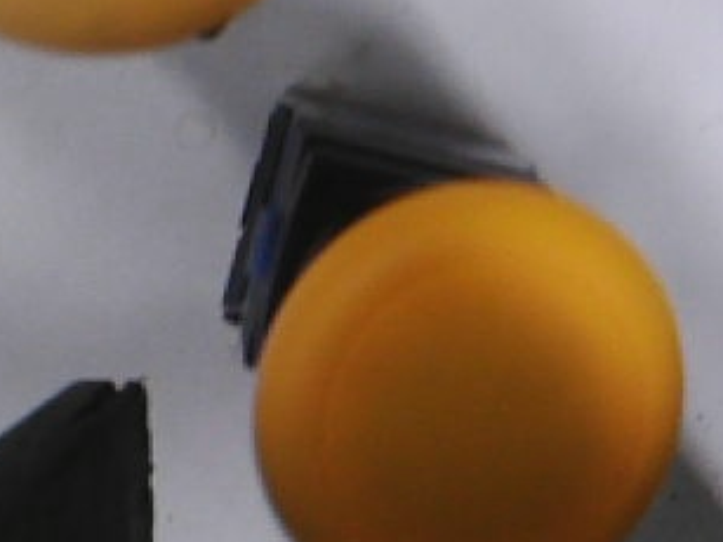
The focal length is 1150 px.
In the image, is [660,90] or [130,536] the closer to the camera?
[130,536]

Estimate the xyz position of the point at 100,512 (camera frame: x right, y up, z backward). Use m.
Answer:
(-0.023, -0.022, -0.110)

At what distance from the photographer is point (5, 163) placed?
16.3cm

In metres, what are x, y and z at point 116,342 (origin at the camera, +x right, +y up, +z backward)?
(-0.035, -0.010, -0.172)

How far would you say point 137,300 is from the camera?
0.171 m

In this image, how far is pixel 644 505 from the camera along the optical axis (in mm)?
106

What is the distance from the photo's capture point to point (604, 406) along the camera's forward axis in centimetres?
10.0

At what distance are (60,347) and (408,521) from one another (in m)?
0.086

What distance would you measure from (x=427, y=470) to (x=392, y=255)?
0.061ft

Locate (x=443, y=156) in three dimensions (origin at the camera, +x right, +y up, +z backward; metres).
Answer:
(0.011, 0.015, -0.154)

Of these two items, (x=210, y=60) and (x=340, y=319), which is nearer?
(x=340, y=319)

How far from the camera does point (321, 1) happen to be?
0.535ft

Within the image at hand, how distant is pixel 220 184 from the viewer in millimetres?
168

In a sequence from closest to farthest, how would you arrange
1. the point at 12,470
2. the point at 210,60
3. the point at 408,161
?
the point at 12,470 < the point at 408,161 < the point at 210,60

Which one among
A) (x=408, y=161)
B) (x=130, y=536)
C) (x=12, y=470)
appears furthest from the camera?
(x=408, y=161)

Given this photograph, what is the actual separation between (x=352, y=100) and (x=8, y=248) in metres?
0.052

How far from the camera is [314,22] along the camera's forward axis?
16.4cm

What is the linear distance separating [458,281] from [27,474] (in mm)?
38

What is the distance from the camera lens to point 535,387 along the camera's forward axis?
9.9 centimetres

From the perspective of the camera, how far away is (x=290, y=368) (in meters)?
0.099

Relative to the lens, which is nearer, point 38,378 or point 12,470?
point 12,470

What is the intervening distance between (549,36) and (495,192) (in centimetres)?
7.7
